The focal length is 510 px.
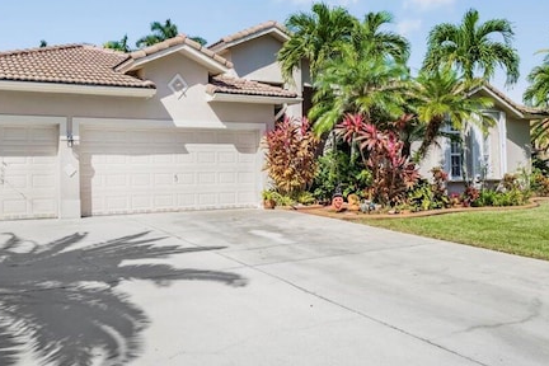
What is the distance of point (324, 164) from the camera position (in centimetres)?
1651

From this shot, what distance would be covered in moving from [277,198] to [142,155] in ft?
14.2

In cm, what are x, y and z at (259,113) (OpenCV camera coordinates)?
(-47, -219, 1599)

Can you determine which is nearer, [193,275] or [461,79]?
[193,275]

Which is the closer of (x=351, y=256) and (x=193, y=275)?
(x=193, y=275)

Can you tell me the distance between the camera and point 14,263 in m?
8.06

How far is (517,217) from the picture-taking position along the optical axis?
1427 cm

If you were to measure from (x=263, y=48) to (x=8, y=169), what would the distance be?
10027mm

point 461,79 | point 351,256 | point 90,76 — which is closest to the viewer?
point 351,256

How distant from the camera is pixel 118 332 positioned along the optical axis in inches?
202

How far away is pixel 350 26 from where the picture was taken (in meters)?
17.5

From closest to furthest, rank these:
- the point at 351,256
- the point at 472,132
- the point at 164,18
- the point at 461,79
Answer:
the point at 351,256 < the point at 461,79 < the point at 472,132 < the point at 164,18

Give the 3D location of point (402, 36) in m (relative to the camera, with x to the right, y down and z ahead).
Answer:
(4.52, -5.24, 18.35)

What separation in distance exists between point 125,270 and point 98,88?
664cm

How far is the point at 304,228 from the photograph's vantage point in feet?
39.4

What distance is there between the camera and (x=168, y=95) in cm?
1431

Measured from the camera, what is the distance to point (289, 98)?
15.9 meters

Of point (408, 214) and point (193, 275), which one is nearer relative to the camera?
point (193, 275)

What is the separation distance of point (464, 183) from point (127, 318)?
58.2ft

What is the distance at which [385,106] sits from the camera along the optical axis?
1489 centimetres

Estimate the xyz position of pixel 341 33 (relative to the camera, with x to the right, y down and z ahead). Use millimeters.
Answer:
(2270, -5128, 17469)

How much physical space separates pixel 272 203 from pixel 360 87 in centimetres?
437

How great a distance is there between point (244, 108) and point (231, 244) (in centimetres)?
679
